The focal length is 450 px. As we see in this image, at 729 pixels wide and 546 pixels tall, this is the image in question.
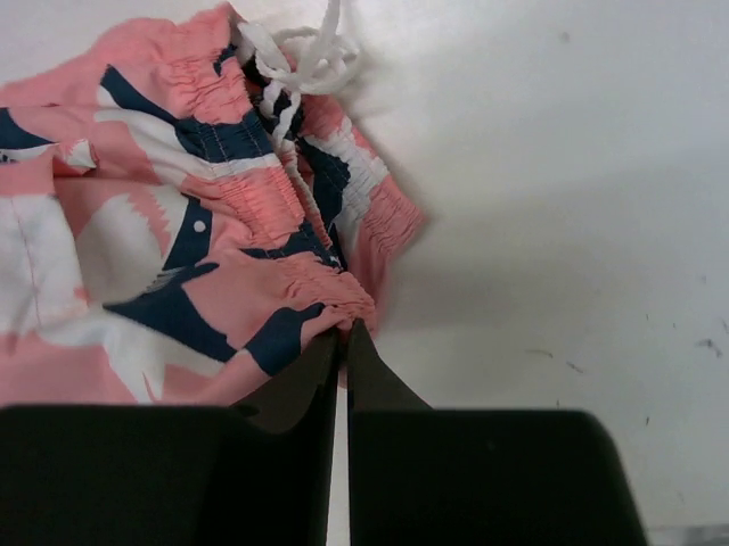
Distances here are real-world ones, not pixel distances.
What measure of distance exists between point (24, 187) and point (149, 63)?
0.259 feet

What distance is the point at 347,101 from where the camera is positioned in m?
0.222

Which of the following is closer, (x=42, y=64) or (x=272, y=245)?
(x=272, y=245)

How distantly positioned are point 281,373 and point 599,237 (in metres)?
0.191

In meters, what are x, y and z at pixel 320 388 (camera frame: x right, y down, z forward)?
(-0.009, 0.022, 0.090)

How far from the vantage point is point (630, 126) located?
0.205 m

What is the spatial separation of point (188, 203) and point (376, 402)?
156 mm

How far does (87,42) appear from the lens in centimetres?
23.2

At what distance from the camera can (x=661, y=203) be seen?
0.214 m

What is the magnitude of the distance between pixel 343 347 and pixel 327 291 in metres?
0.044

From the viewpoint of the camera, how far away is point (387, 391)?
87 millimetres

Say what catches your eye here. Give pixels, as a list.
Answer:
- white cord drawstring [302, 57]

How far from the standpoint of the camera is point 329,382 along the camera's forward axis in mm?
93

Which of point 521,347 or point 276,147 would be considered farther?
point 521,347

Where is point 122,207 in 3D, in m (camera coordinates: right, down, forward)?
(-0.112, -0.033, 0.204)

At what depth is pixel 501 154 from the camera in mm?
218

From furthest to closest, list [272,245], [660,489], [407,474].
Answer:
[660,489] → [272,245] → [407,474]

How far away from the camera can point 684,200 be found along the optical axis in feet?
0.695
